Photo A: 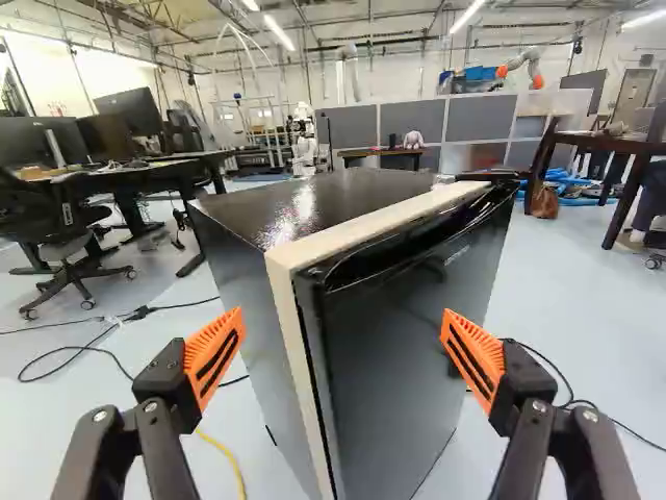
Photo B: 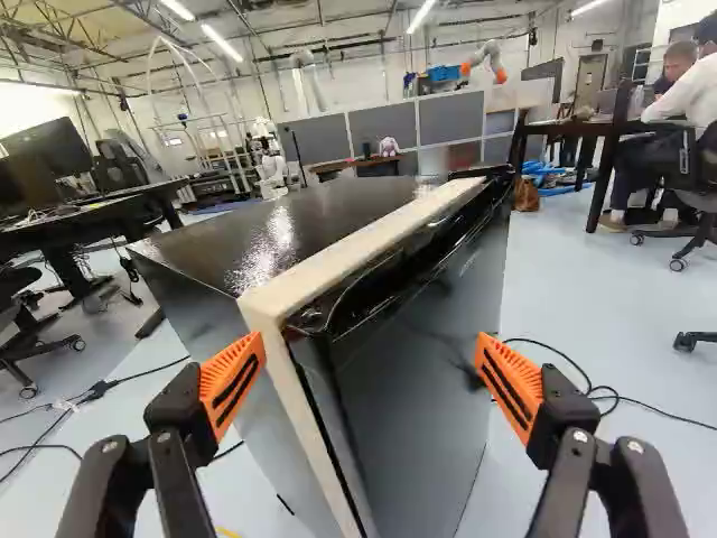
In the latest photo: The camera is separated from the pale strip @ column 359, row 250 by 9.2 in.
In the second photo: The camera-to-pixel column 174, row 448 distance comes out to 3.9 in.
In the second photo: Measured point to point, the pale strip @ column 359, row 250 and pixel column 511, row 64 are 372.3 in apart.
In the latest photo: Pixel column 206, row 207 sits 210.1 in from the camera.
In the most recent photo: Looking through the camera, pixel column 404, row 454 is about 11.3 in away.
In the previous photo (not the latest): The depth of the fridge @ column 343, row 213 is 13.2 in.
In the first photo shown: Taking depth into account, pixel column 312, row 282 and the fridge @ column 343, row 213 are 6.5 in apart.
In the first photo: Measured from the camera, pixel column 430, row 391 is 18.6 in away.
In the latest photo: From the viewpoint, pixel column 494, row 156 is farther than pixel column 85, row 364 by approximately 83.1 in.
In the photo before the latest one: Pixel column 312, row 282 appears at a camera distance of 7.7 in.
